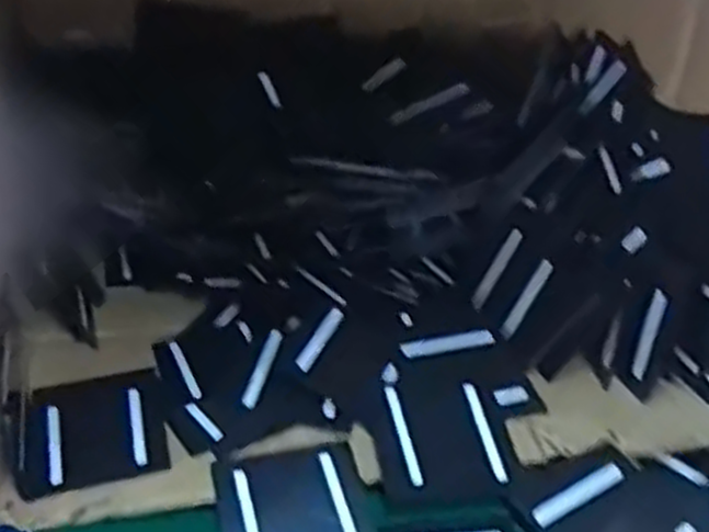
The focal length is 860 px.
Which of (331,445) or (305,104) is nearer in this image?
(331,445)

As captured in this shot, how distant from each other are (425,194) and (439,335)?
5.01 inches

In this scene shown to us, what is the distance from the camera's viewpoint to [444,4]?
0.791 metres

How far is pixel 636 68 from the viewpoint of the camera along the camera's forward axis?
62.7 cm

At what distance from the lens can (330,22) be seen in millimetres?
692

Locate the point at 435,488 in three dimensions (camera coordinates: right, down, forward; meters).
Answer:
(0.044, 0.122, 0.481)

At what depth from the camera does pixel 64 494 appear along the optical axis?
18.26 inches

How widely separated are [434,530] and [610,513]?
96 millimetres

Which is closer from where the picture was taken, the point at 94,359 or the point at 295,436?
the point at 295,436

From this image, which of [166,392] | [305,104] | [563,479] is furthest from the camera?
[305,104]

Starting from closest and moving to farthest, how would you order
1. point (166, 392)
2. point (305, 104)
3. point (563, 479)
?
1. point (563, 479)
2. point (166, 392)
3. point (305, 104)

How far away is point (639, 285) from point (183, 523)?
322 millimetres

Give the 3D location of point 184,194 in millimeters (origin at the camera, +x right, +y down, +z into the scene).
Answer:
(-140, -59, 698)

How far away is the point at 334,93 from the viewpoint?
70.5cm

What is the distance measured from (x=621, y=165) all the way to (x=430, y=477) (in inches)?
10.46

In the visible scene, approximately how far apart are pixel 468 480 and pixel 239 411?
0.138 metres

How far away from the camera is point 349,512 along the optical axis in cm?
46.4

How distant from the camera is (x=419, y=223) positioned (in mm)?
659

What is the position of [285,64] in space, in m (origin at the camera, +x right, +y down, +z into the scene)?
(-0.058, -0.169, 0.710)

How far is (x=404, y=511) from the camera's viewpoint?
18.60 inches

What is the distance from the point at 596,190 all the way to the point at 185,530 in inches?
13.96

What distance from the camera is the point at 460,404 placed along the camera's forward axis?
522 mm
